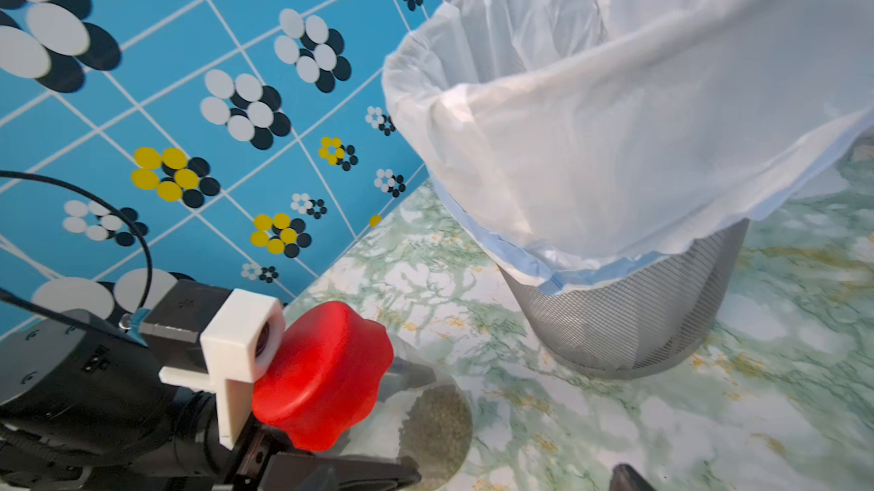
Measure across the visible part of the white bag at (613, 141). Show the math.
Real size ≈ 18.0 cm
Edges: (408, 141), (851, 141)
Size in the image = 851 − 408 = 443 px
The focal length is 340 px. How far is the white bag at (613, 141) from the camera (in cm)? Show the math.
Distance from the camera = focal length × real size ÷ size in the image = 340 × 18.0 ÷ 443 = 13.8 cm
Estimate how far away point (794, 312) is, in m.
0.300
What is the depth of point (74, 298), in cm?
48.7
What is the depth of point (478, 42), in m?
0.275
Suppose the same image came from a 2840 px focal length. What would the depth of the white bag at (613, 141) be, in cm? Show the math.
Distance from the camera = focal length × real size ÷ size in the image = 2840 × 18.0 ÷ 443 = 115.4 cm
